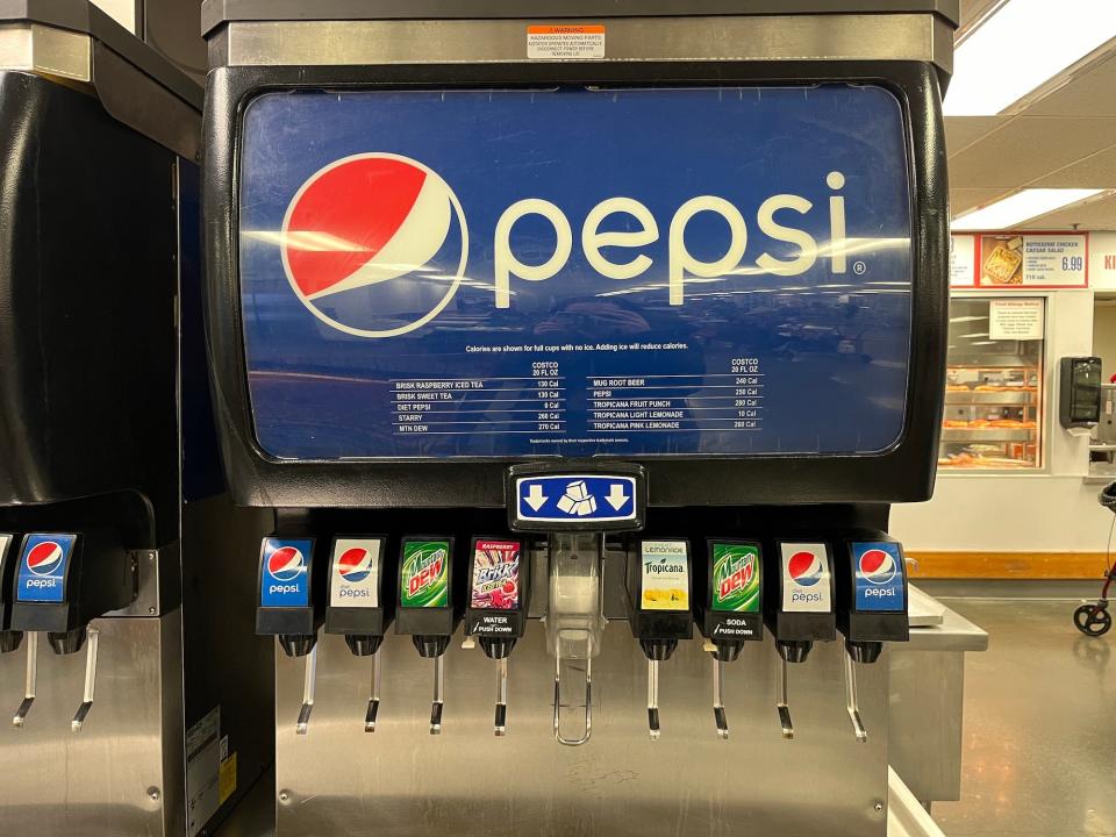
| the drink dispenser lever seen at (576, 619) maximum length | 22.0 centimetres. |
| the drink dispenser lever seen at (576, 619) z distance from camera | 101.2 centimetres. |
